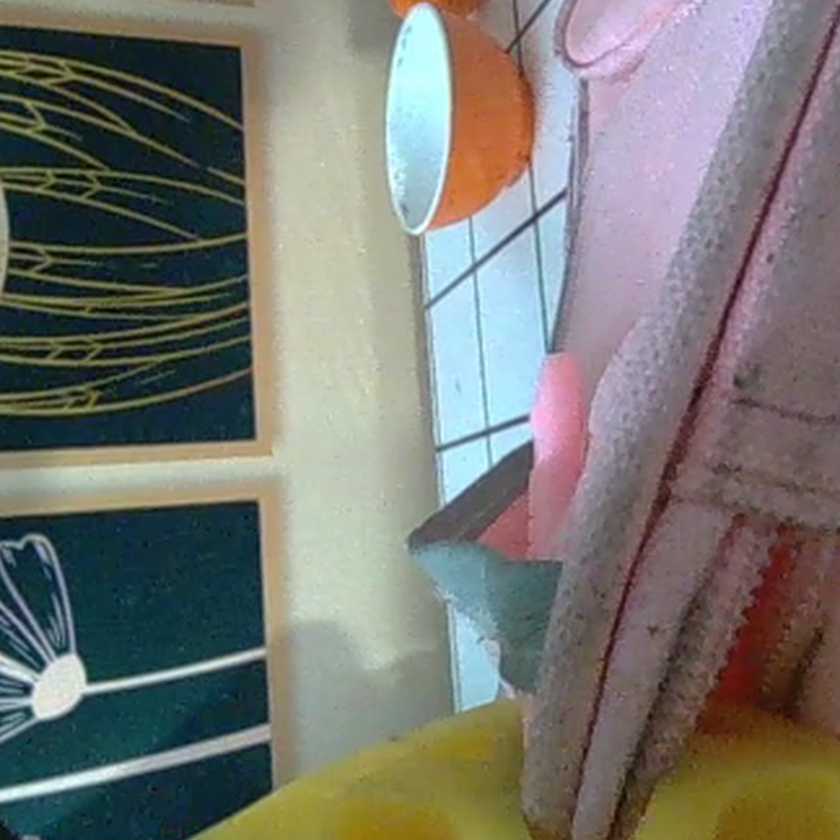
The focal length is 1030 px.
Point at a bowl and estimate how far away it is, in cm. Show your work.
Location: (457, 94)
Endpoints: (460, 19), (460, 219)
Size in pixels = 219 - 19 = 200 px
Actual size ≈ 9.6 cm
Distance from the camera = focal length × actual size / size in pixels = 1030 × 9.6 / 200 = 49.4 cm
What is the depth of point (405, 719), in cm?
74.8
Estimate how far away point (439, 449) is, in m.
0.700
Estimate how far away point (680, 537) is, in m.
0.073
